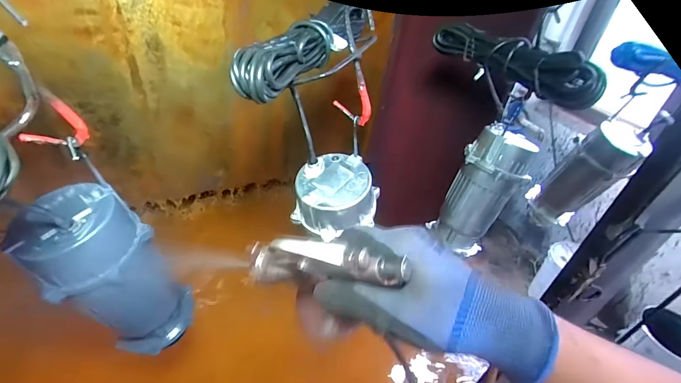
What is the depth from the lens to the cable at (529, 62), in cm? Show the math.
Opposite edges: (442, 26), (604, 93)
Real size across the line of sight: about 33.0 cm
Size in the image = sqrt((604 - 442)^2 + (93 - 26)^2) = 175 px
Focal length: about 350 px
Distance = focal length * real size / size in the image = 350 * 33.0 / 175 = 66.0 cm
